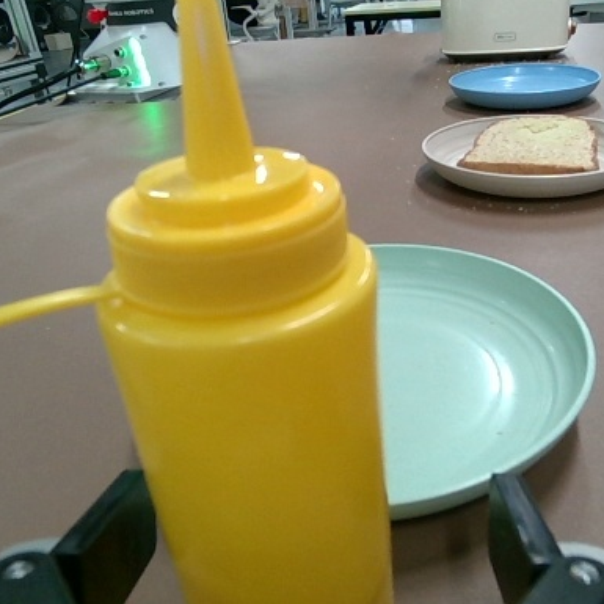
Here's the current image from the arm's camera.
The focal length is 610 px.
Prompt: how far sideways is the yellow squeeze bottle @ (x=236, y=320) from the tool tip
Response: 0.8 centimetres left.

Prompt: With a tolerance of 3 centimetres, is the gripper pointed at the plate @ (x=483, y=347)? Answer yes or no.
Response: No.

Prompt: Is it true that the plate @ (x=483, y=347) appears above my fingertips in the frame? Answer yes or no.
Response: Yes.

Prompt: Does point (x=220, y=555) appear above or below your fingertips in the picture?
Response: Below.

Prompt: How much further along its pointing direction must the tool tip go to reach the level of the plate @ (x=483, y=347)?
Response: About 14.0 centimetres.

